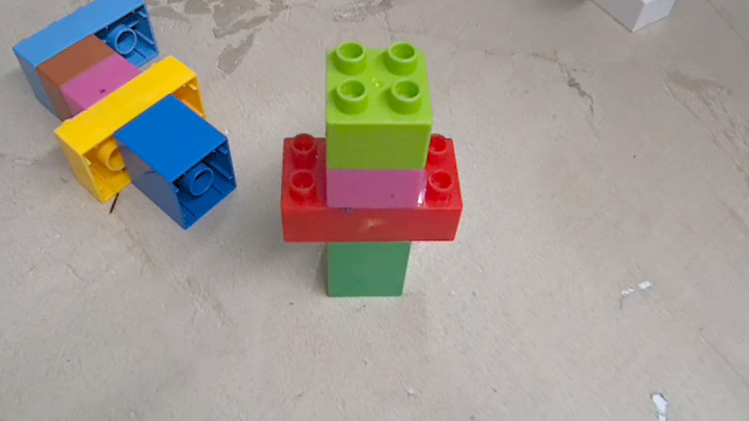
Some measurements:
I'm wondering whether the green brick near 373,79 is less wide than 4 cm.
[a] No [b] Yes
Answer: [b] Yes
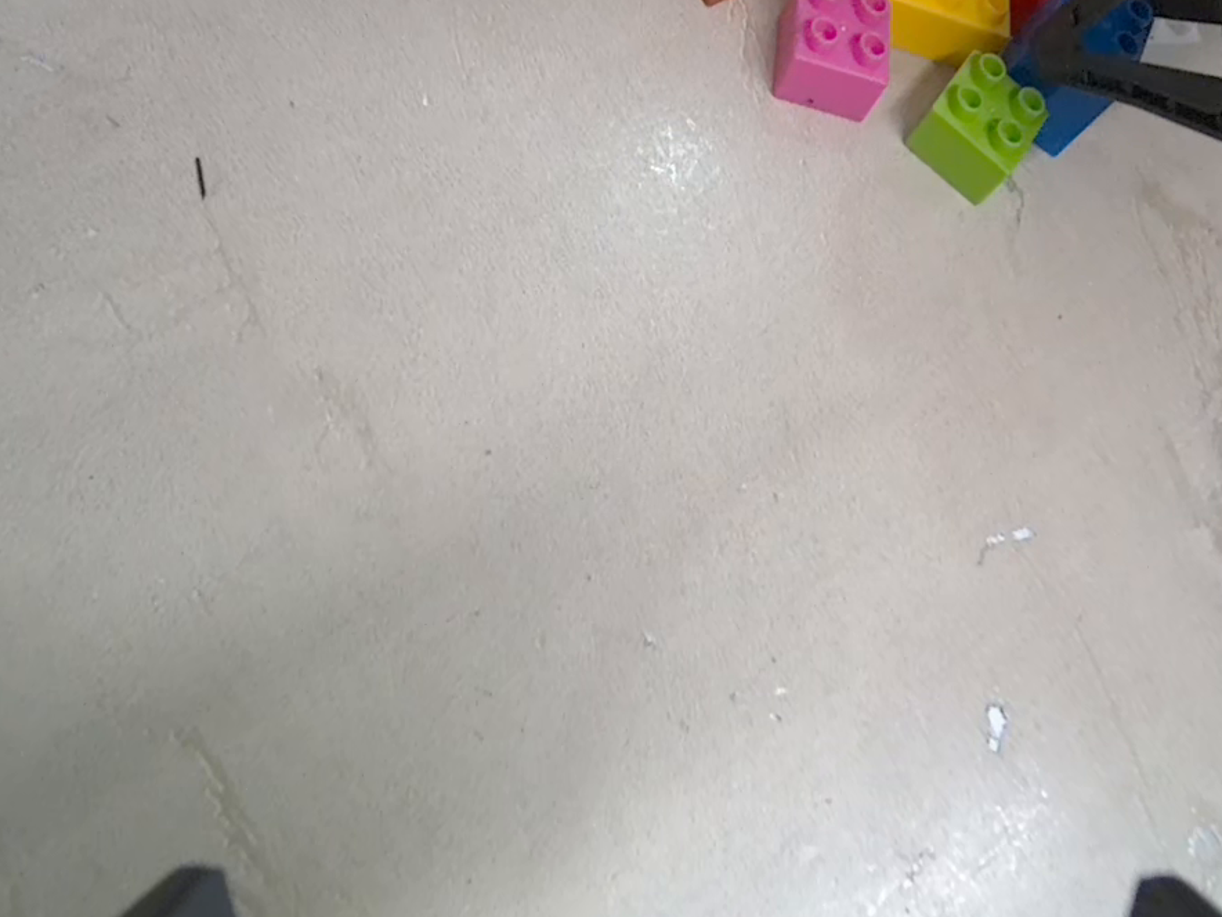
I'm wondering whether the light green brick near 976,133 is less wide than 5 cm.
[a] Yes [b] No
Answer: [a] Yes
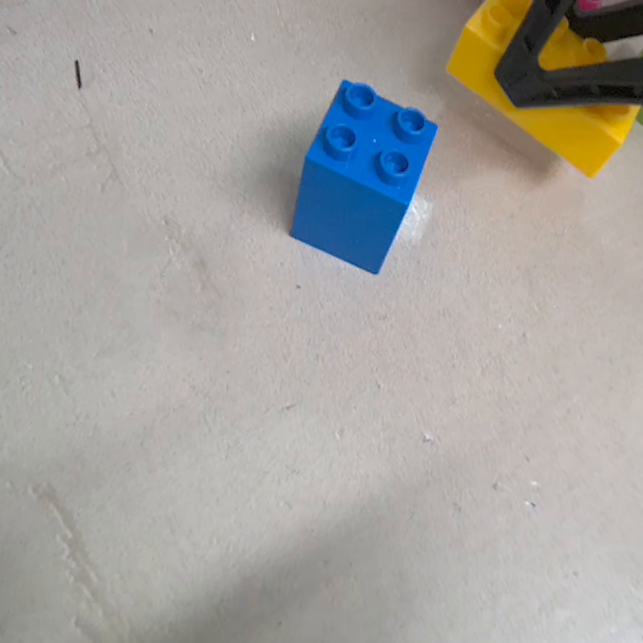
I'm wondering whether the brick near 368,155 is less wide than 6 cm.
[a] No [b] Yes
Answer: [b] Yes
